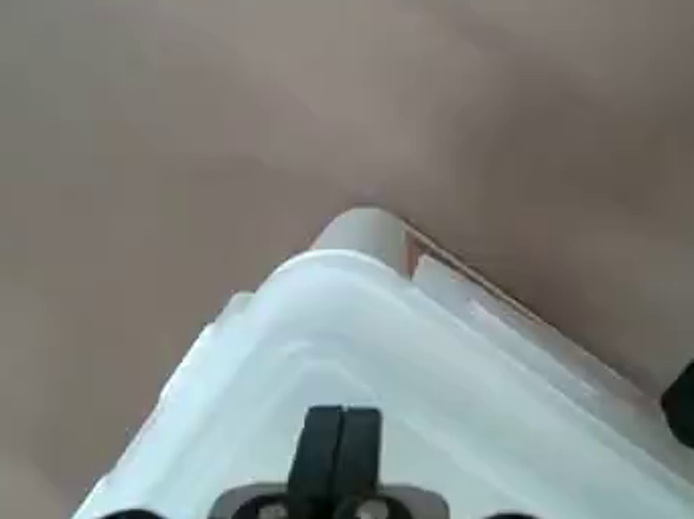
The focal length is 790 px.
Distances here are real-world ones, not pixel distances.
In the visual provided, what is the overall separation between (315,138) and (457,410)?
0.468ft

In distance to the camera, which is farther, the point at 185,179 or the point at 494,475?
the point at 185,179

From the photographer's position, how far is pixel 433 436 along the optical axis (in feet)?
0.528

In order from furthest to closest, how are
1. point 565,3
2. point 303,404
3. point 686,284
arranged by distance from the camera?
point 686,284, point 565,3, point 303,404

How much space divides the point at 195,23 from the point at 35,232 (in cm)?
10.0

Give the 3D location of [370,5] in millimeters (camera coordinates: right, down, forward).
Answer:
(8, -89, 268)

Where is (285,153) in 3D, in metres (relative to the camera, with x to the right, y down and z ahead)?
(-0.022, -0.039, 0.284)

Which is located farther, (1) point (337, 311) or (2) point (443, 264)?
(2) point (443, 264)

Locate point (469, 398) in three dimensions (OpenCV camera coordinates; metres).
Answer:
(0.026, 0.029, 0.168)

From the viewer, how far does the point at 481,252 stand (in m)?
0.286

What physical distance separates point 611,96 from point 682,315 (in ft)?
0.279

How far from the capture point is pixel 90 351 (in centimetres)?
31.1

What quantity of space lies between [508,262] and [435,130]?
55 mm

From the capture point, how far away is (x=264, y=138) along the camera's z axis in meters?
0.283

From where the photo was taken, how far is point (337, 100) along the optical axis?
0.277m

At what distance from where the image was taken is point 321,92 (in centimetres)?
27.7

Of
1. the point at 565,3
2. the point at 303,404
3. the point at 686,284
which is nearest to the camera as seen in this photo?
the point at 303,404

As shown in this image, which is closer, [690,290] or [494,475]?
[494,475]

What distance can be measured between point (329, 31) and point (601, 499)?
0.177 metres

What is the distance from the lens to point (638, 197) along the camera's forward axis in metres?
0.275

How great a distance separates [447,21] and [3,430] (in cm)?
23.4

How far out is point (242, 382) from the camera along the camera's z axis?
0.166 m

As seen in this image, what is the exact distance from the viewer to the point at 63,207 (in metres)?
0.298
